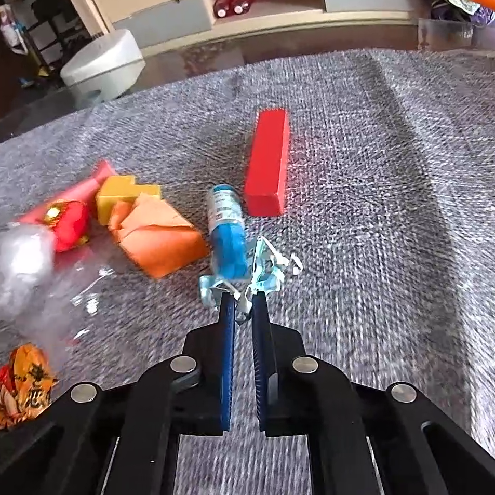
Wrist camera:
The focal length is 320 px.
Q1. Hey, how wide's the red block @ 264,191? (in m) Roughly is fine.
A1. Approximately 0.02m

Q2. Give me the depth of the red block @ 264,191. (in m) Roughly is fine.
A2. Approximately 0.17m

